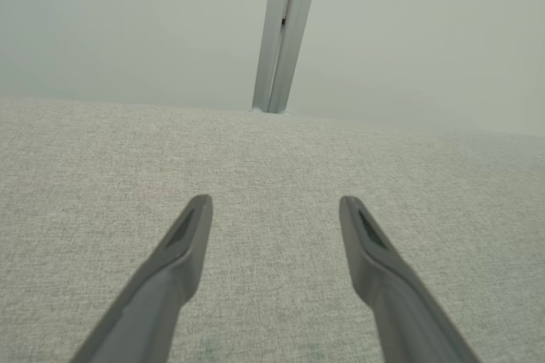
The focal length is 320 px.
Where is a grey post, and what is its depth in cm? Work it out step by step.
Position in the image: (282, 35)
Opposite edges: (262, 32), (302, 39)
Size in pixels = √((302 - 262)² + (39 - 32)²) = 41 px
Physical size ≈ 7.6 cm
Distance = focal length × physical size / size in pixels = 320 × 7.6 / 41 = 59.3 cm
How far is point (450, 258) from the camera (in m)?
0.213
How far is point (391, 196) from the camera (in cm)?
25.7
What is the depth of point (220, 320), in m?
0.154
